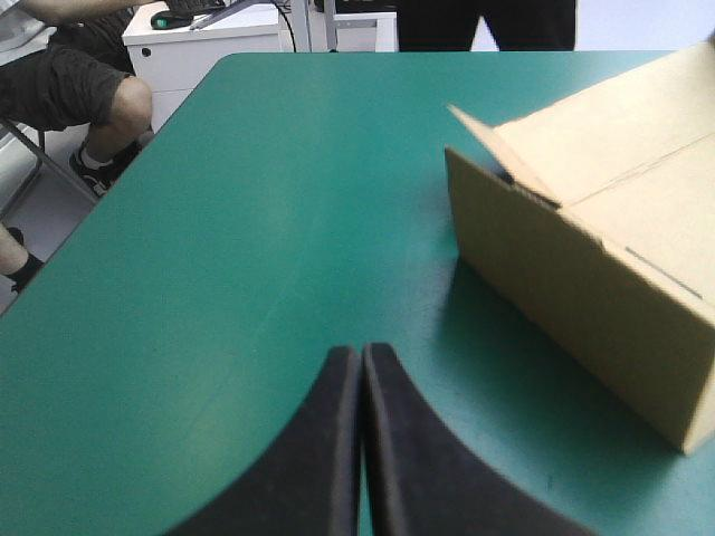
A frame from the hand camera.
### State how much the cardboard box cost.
I can't tell the price of the cardboard box from the photo.

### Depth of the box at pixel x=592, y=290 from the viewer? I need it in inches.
11.1

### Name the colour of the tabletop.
The tabletop is green.

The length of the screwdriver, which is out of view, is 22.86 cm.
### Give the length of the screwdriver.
The screwdriver is 22.86 cm long.

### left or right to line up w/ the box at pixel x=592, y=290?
right

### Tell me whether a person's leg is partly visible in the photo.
Yes, it is.

